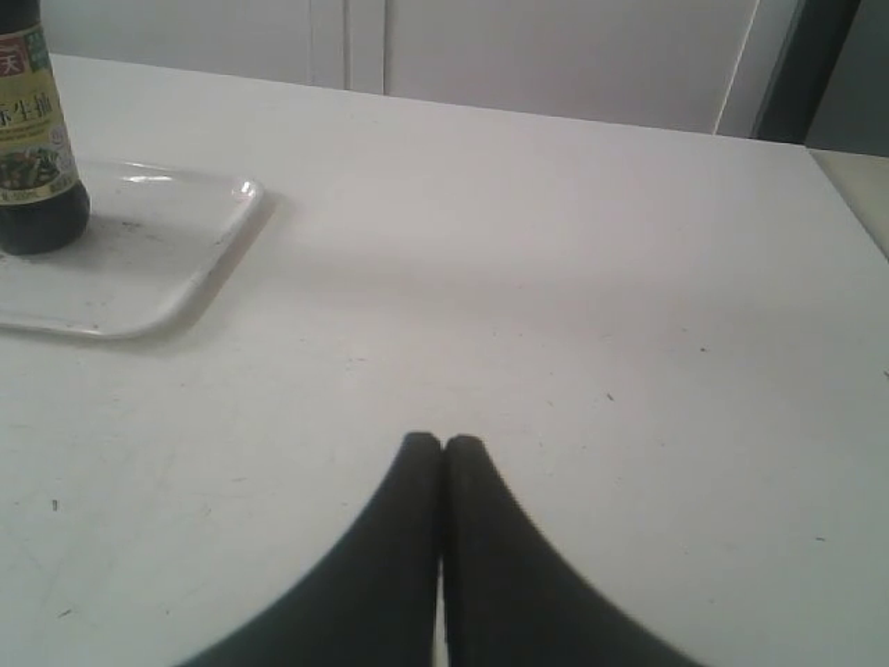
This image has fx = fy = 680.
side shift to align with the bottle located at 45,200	0.23 m to the left
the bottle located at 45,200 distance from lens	0.41 m
